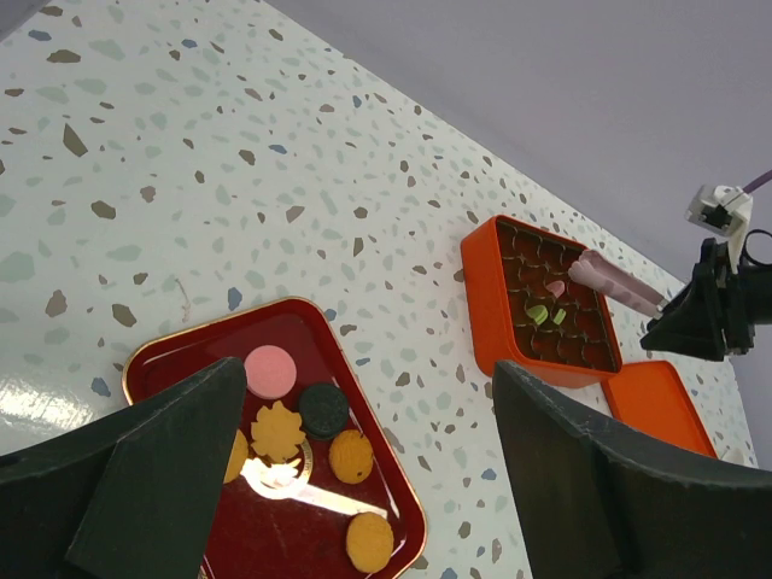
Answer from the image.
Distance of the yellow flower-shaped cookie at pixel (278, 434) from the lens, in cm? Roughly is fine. about 36 centimetres
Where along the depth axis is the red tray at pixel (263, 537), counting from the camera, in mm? about 336 millimetres
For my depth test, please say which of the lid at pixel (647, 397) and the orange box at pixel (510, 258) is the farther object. the lid
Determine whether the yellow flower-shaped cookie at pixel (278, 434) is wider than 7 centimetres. no
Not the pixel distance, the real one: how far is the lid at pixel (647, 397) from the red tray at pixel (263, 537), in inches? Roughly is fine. about 22 inches
